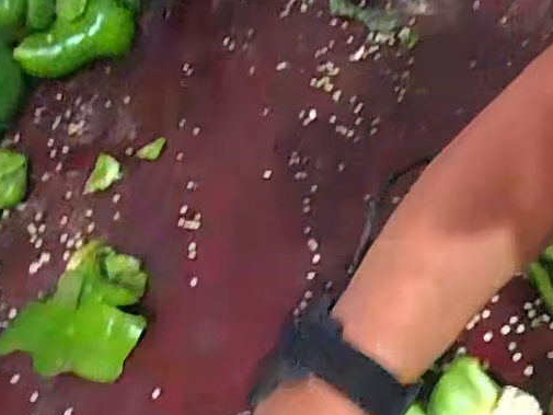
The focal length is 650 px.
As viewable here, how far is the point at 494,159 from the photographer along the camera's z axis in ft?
0.900

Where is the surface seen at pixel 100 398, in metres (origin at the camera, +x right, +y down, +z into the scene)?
(-0.106, 0.117, 0.415)

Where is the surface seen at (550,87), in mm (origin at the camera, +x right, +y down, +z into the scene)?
(119, -53, 273)

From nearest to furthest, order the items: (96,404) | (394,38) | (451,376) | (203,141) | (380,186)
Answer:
(451,376), (96,404), (380,186), (203,141), (394,38)

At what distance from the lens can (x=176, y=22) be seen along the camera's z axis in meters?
0.671

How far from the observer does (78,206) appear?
1.733ft

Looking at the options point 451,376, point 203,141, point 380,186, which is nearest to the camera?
point 451,376

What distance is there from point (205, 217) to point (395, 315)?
26.0 centimetres

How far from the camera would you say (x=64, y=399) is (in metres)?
0.419

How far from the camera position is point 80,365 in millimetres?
424

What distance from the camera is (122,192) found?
0.531 m

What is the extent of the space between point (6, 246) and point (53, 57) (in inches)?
7.09

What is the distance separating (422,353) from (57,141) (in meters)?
0.420

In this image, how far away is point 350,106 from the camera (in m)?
0.546

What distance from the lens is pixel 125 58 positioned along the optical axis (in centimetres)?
61.7

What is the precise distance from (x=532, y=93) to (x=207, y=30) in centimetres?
46.1

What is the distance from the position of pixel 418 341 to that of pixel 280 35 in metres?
0.419

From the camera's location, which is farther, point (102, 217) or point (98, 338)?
point (102, 217)

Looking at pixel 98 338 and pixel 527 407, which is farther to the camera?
pixel 98 338

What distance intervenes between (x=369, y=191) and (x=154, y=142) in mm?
183

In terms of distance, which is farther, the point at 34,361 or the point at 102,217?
the point at 102,217

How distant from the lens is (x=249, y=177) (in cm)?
51.2

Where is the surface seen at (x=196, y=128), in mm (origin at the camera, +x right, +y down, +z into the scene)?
(-63, -64, 555)
